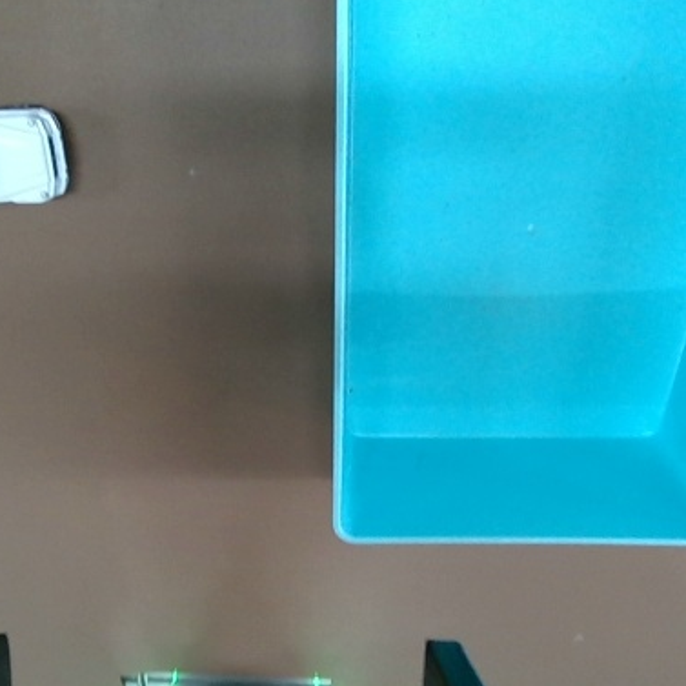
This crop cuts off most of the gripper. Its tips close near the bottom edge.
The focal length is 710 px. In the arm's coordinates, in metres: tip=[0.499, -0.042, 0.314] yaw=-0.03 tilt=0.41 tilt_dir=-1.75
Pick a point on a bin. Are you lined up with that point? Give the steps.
Bin: pixel (343, 235)
Spot straight below the gripper: (277, 247)
Gap right in the picture ≈ 0.035 m
Gap up in the picture ≈ 0.036 m
Picture right, in the arm's axes = (cos(yaw), sin(yaw)) = (cos(-0.03), sin(-0.03)) = (1.000, -0.030)
Picture up, in the arm's axes = (-sin(yaw), cos(yaw)) = (0.030, 1.000)
Move = gap right * picture right + gap up * picture up = 0.035 * (1.000, -0.030) + 0.036 * (0.030, 1.000) = (0.036, 0.035) m
New position = tip + move = (0.499, -0.042) + (0.036, 0.035) = (0.535, -0.007) m
Length of the move = sqrt(0.036^2 + 0.035^2) = 0.050 m
Lined up (within 0.02 m)? 0.050 >= 0.02, so no
